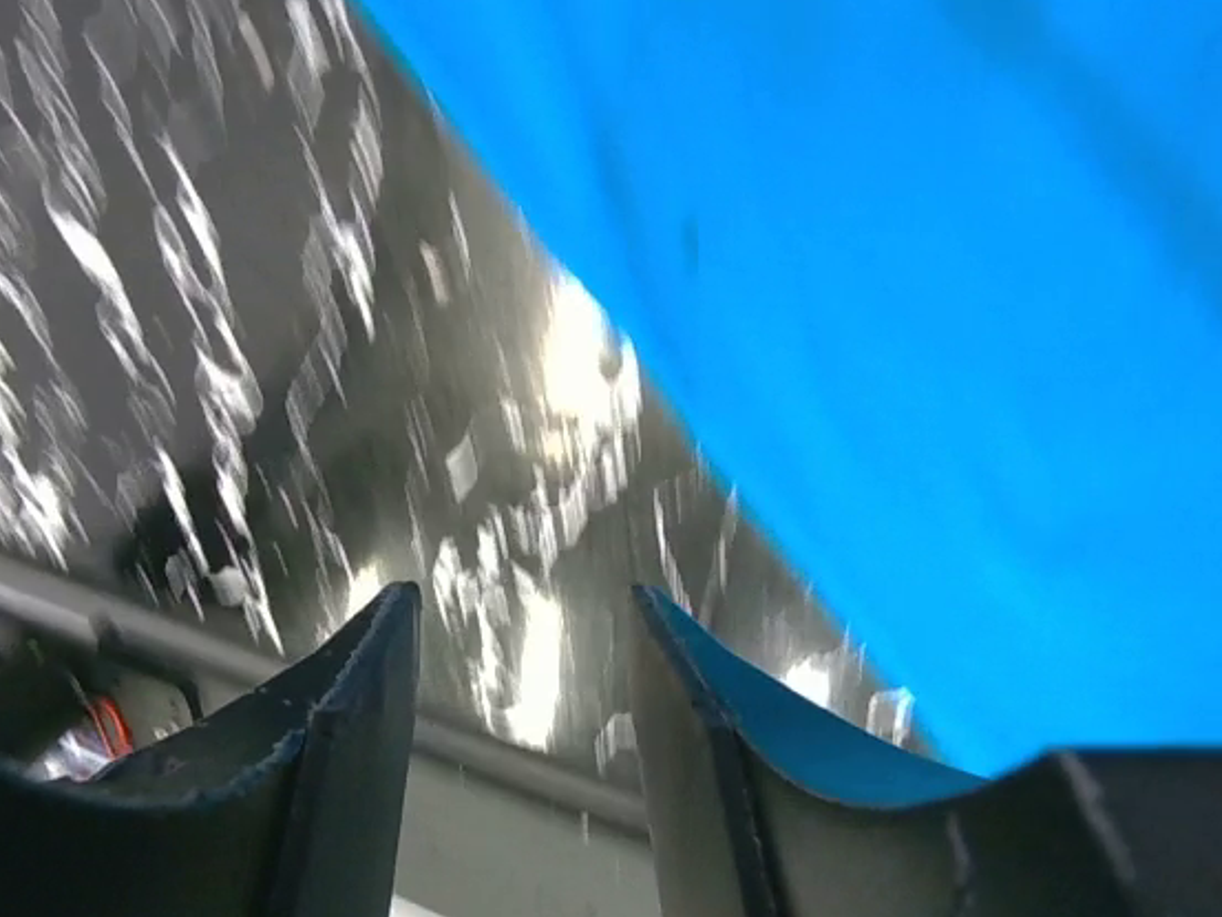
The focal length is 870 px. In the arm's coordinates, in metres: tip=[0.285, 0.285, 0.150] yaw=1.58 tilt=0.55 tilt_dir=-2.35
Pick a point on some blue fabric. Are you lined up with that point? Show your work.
Blue fabric: at (891, 202)
Going straight down, the gripper lands at: (704, 358)
Offset right in the image ≈ 0.044 m
Offset up in the image ≈ 0.048 m
Image right, in the arm's axes = (cos(yaw), sin(yaw)) = (cos(1.58), sin(1.58)) = (-0.009, 1.000)
Image up, in the arm's axes = (-sin(yaw), cos(yaw)) = (-1.000, -0.009)
Move = offset right × image right + offset up × image up = 0.044 × (-0.009, 1.000) + 0.048 × (-1.000, -0.009) = (-0.048, 0.044) m
Target = tip + move = (0.285, 0.285) + (-0.048, 0.044) = (0.237, 0.329) m
Length of the move = √((-0.048)² + 0.044²) = 0.065 m
Lined up (within 0.02 m)? 0.065 ≥ 0.02, so no
